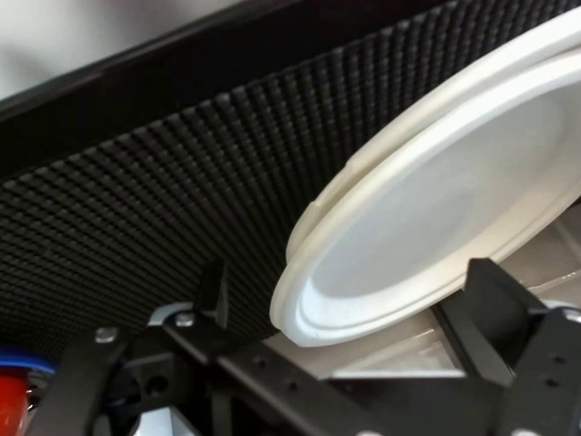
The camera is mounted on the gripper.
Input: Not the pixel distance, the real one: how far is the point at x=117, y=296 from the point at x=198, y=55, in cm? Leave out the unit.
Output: 15.0
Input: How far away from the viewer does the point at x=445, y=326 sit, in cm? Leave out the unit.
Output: 39.1
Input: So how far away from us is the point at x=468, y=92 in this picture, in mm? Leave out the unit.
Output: 150
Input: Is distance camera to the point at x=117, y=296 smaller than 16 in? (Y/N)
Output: Y.
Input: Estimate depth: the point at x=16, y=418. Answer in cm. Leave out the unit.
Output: 21.5
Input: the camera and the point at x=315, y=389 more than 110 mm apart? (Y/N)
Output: N.
